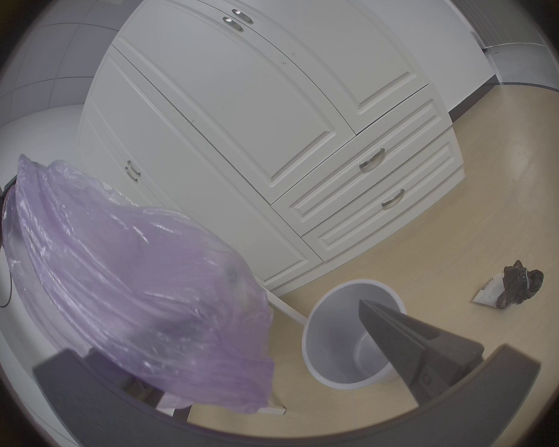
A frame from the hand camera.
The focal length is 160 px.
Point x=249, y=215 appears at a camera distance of 643 millimeters.
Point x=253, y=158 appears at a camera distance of 534 millimeters.
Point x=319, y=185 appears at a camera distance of 551 millimeters.
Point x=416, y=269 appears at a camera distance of 425 millimeters.
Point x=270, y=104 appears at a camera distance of 443 millimeters.
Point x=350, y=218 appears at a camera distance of 602 millimeters.
